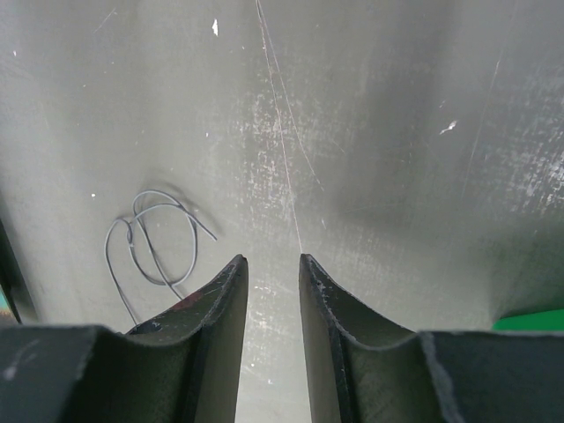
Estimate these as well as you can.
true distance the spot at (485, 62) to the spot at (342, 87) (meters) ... 0.05
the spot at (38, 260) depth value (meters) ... 0.34
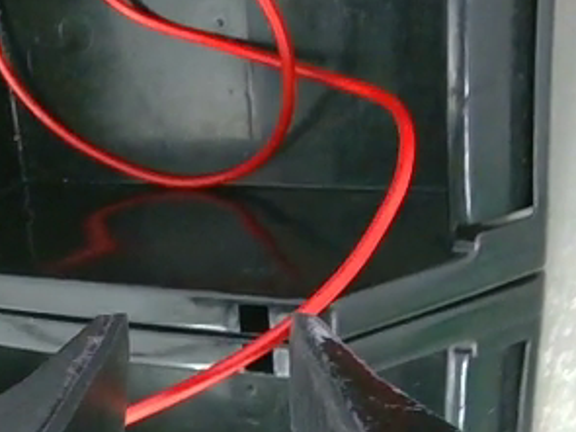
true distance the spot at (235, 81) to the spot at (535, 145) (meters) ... 0.09
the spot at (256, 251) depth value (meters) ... 0.19
